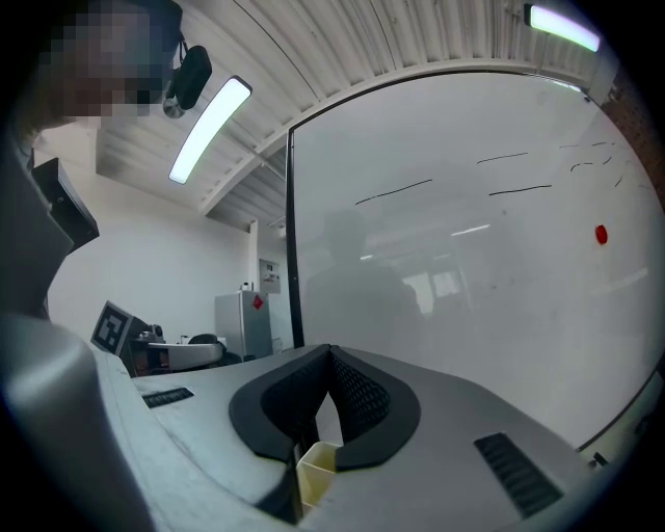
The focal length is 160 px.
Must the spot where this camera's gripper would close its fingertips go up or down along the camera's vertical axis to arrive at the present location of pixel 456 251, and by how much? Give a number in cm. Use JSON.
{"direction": "up", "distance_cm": 7.2}

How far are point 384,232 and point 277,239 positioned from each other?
3.75 m

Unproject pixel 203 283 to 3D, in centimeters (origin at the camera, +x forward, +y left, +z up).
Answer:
(216.0, 207.9, -28.6)

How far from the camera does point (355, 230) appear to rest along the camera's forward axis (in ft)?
0.84

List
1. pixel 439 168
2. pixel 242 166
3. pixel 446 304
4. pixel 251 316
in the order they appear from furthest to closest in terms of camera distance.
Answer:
pixel 251 316 > pixel 242 166 > pixel 439 168 > pixel 446 304

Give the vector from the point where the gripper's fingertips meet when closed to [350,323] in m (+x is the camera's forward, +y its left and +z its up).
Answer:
(0.123, -0.038, -0.035)

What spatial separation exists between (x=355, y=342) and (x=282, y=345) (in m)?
3.29

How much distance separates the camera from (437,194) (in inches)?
8.08

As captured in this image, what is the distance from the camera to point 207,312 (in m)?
2.10

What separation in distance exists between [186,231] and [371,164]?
10.120 ft

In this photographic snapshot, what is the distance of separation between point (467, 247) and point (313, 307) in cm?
25.3

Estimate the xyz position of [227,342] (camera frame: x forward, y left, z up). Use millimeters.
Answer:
(1921, 1503, -1119)

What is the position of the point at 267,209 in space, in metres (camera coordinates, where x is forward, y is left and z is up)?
(2.983, 1.276, 1.150)

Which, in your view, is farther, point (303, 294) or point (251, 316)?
point (251, 316)

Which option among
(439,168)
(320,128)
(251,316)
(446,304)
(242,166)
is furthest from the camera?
(251,316)

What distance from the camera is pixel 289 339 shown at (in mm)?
3182

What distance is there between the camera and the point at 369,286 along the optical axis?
229 millimetres

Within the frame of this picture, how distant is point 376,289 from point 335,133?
39.2 cm

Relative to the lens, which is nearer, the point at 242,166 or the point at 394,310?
the point at 394,310

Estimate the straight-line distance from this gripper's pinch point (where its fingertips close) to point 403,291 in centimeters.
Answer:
14.9

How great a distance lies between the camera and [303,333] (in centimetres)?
26.1

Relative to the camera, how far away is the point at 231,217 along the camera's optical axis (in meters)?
2.96

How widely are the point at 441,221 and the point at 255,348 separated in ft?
8.13

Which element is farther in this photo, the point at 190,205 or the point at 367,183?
the point at 190,205

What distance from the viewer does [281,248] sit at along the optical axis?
3.70m

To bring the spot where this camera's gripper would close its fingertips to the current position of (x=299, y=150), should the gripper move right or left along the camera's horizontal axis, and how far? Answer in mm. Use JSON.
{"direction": "left", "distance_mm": 77}

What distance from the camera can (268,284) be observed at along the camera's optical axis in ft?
10.22
